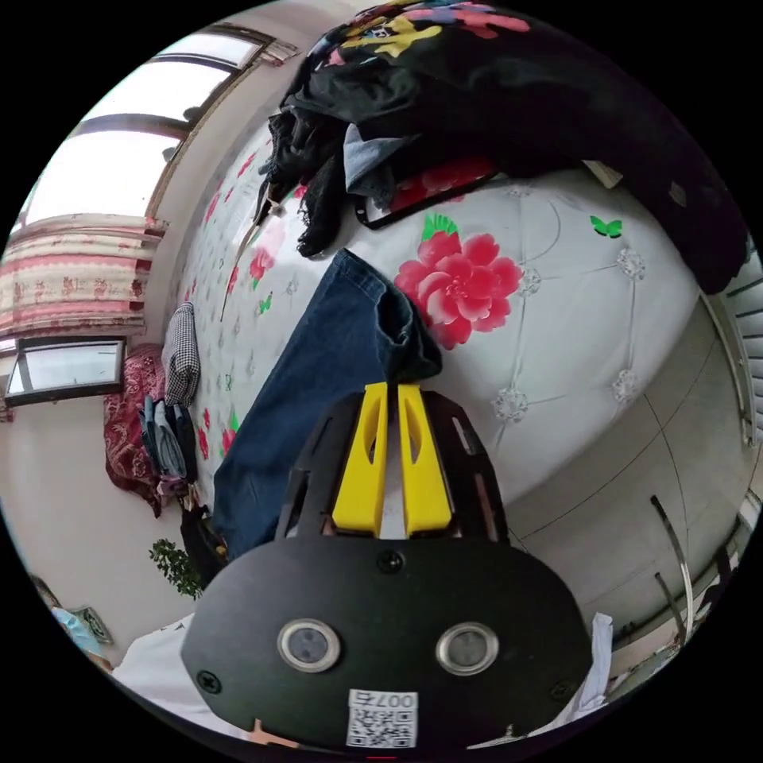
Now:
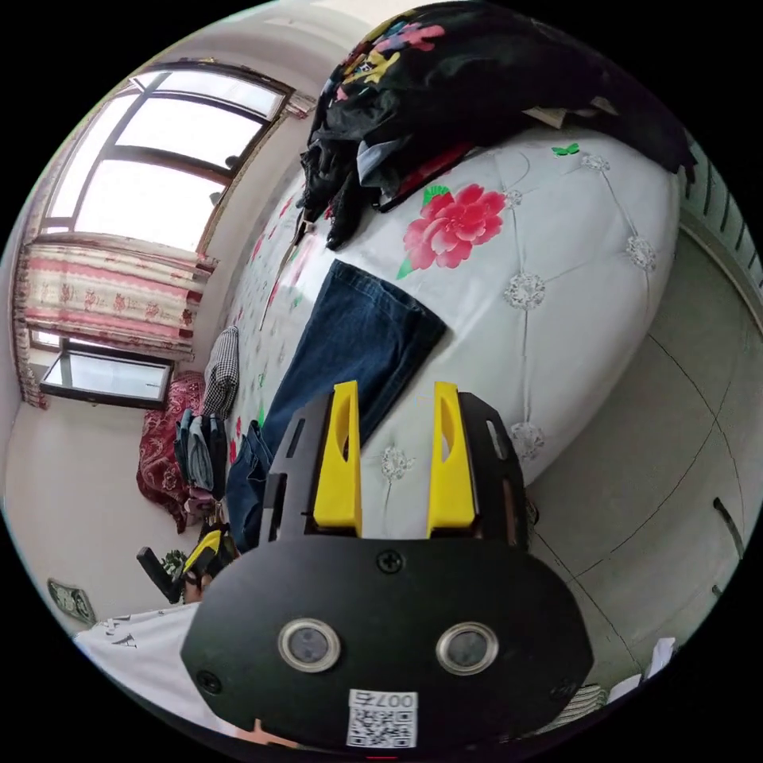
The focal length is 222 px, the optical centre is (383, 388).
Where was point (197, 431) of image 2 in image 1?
[163, 423]
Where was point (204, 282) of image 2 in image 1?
[154, 248]
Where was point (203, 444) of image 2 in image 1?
[170, 434]
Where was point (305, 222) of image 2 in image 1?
[270, 201]
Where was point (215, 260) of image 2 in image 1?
[166, 222]
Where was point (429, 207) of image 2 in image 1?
[429, 247]
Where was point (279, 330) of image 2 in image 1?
[244, 332]
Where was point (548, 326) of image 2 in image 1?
[518, 442]
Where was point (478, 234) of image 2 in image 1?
[481, 315]
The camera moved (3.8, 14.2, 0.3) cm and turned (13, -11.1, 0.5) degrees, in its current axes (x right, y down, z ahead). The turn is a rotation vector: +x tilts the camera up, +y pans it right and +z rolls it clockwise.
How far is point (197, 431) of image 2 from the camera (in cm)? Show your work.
In image 1: (163, 423)
Lens distortion: too large to triangulate
Estimated depth ≈ 90.4 cm
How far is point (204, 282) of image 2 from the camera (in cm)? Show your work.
In image 1: (154, 248)
Lens distortion: too large to triangulate
Estimated depth ≈ 141.4 cm
